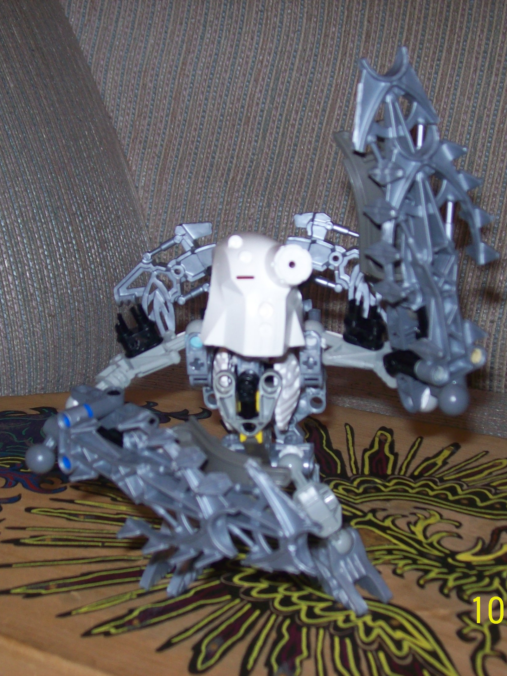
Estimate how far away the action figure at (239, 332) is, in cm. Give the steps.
Edges: (417, 78), (142, 589)
Physical size ≈ 19.7 cm
Size in pixels = √((417 - 142)² + (589 - 78)²) = 580 px
Focal length ≈ 1170 px
Distance from the camera = focal length × physical size / size in pixels = 1170 × 19.7 / 580 = 39.7 cm
